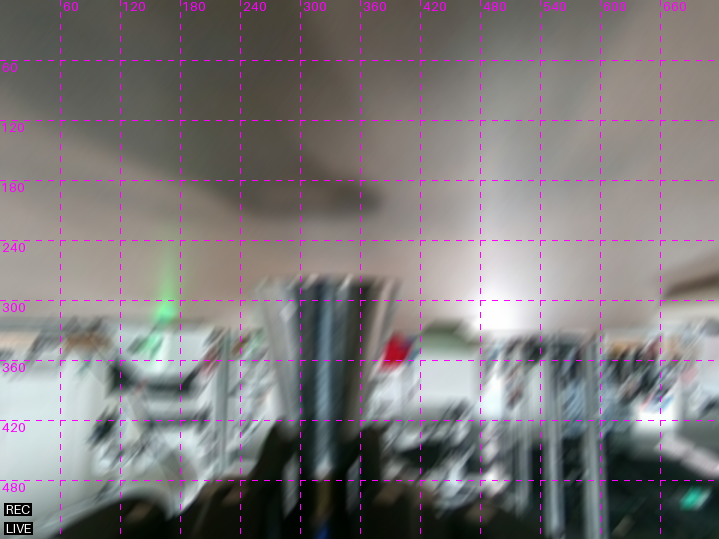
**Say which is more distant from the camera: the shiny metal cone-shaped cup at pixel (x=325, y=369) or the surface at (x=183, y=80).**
The shiny metal cone-shaped cup at pixel (x=325, y=369).

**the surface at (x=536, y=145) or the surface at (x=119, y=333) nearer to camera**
The surface at (x=536, y=145).

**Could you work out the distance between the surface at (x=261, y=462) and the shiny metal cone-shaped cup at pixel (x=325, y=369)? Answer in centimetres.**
3.0cm.

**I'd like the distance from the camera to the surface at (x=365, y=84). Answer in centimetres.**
7.6cm.

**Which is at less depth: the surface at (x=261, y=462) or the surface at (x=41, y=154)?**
The surface at (x=41, y=154).

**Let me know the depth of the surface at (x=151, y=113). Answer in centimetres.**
8.6cm.

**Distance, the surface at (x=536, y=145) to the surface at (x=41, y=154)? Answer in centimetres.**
9.5cm.

